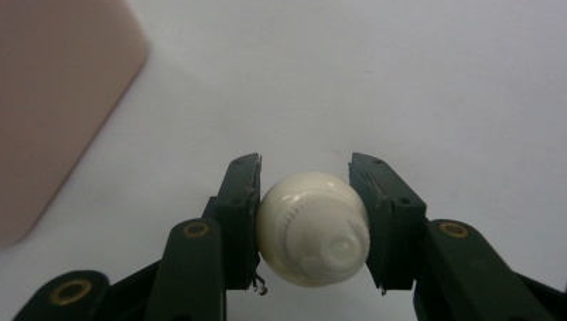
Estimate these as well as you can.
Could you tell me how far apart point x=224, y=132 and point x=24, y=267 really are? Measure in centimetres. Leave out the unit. 12.6
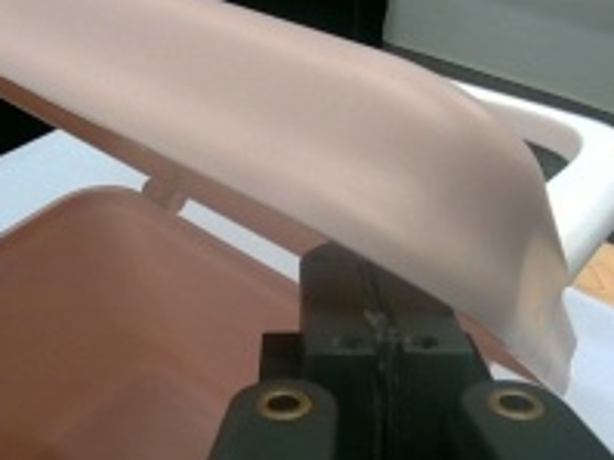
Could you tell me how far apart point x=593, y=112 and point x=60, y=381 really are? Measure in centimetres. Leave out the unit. 163.2
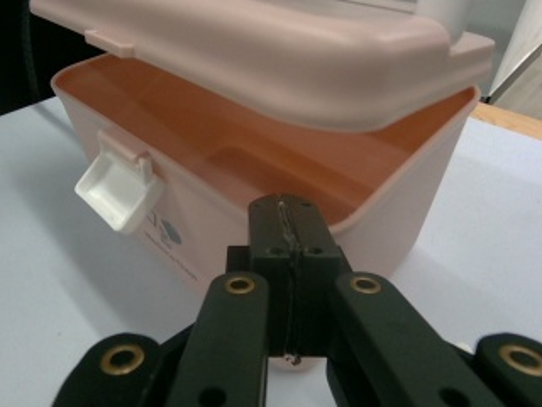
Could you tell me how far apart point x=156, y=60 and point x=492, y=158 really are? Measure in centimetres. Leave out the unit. 33.6
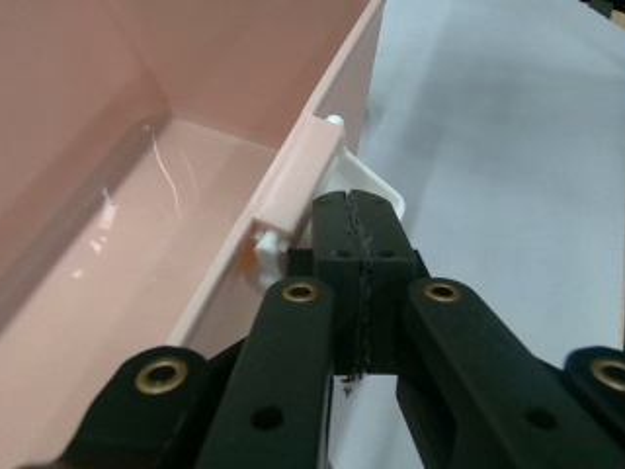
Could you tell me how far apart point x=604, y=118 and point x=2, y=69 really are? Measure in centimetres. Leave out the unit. 35.7
